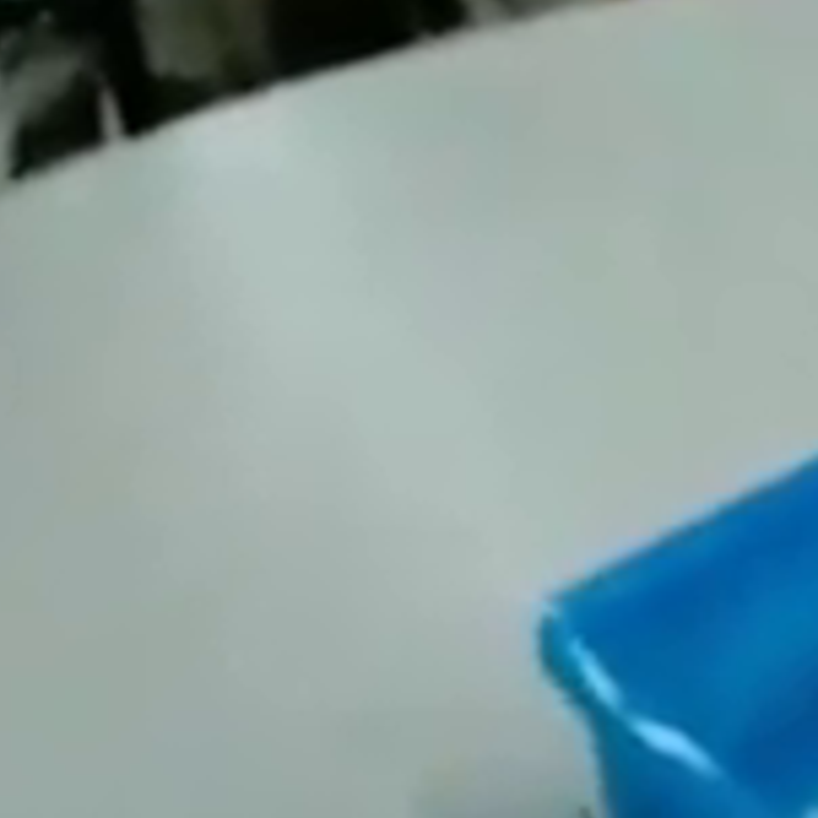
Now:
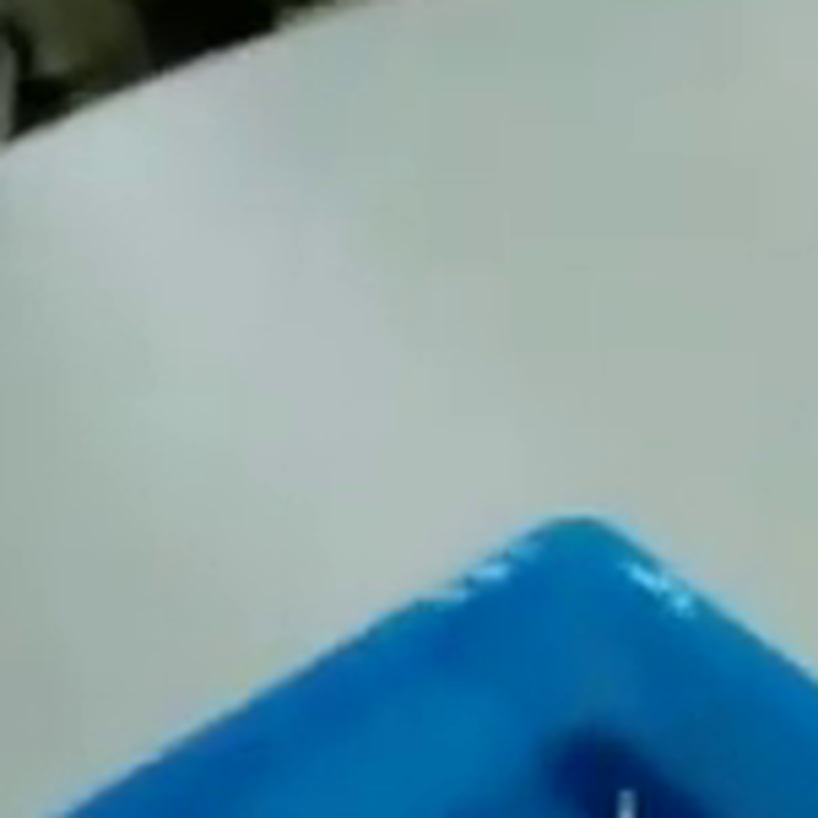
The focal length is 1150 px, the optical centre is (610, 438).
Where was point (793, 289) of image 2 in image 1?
out of view
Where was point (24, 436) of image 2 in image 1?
[328, 340]
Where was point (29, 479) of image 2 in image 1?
[345, 375]
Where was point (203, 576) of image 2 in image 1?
[560, 458]
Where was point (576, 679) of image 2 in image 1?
out of view
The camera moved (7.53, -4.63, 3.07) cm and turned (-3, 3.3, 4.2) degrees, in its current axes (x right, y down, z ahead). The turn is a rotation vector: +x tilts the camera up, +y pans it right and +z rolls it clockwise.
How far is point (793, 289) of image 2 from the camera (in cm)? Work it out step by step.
In image 1: out of view, so can't triangulate
Estimated depth: about 36.6 cm
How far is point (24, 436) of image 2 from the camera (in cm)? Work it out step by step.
In image 1: (328, 340)
Lens distortion: too large to triangulate
Estimated depth: about 35.9 cm
